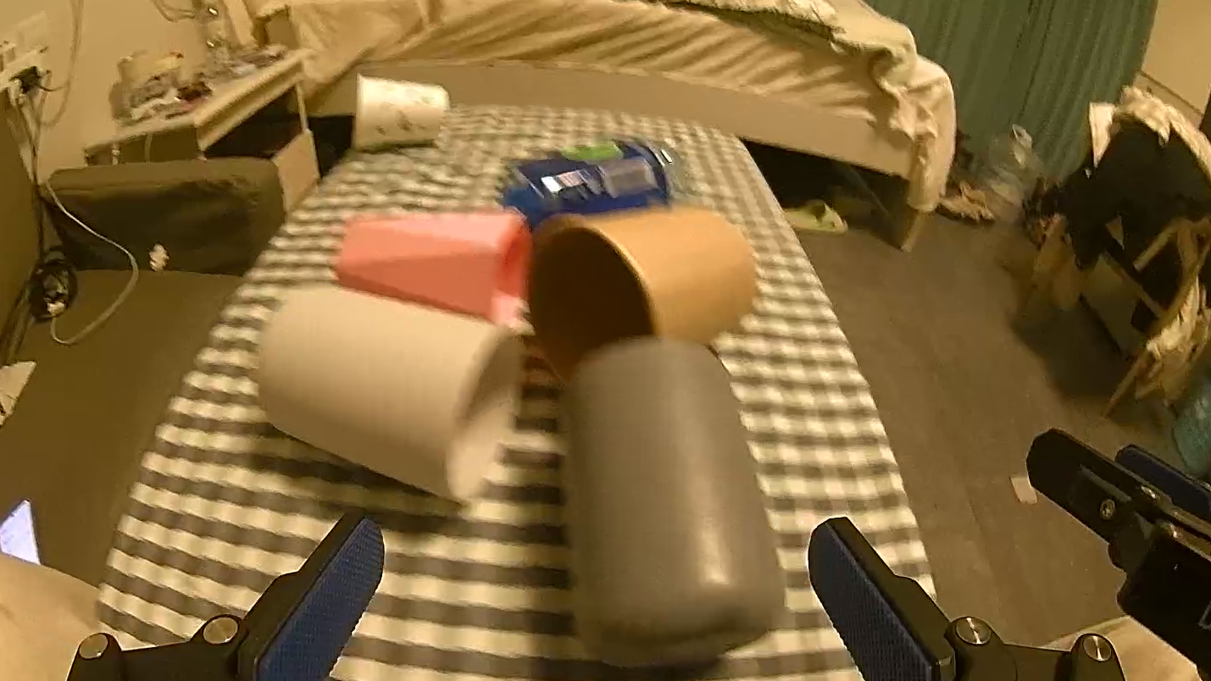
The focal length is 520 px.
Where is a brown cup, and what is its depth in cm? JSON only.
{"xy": [672, 272], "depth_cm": 20.4}
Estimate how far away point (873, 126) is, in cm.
113.8
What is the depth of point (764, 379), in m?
0.272
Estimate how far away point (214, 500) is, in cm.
18.7
